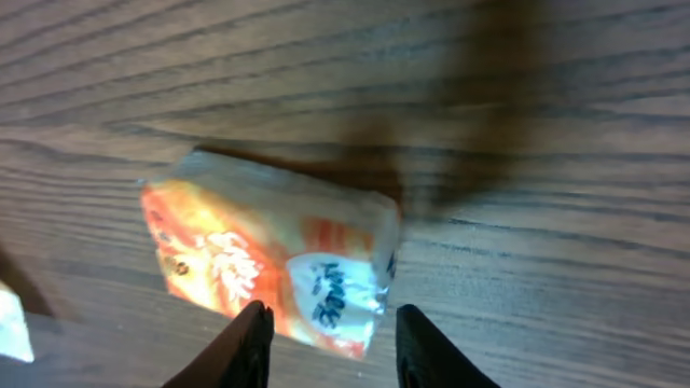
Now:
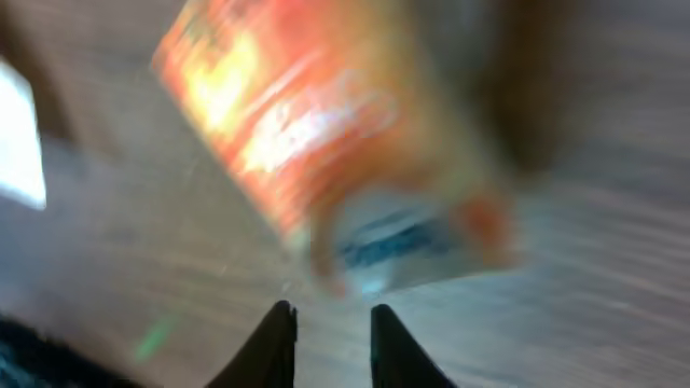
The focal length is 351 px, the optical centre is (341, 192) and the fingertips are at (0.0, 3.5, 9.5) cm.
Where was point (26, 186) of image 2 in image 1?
[18, 354]
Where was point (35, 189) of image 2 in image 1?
[25, 353]
